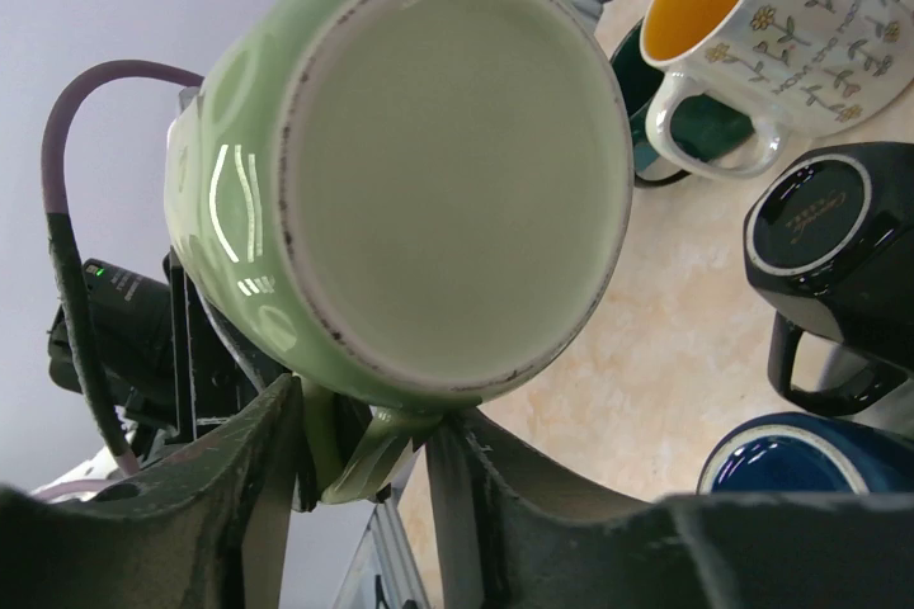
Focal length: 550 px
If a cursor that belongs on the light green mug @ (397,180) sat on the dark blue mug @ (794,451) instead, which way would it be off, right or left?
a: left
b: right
b
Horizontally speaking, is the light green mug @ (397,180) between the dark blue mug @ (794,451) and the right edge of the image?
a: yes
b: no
b
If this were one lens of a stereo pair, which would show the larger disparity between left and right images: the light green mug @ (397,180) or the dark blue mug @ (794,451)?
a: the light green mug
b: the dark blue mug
a
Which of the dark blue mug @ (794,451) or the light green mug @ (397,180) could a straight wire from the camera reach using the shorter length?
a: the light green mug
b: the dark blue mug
a
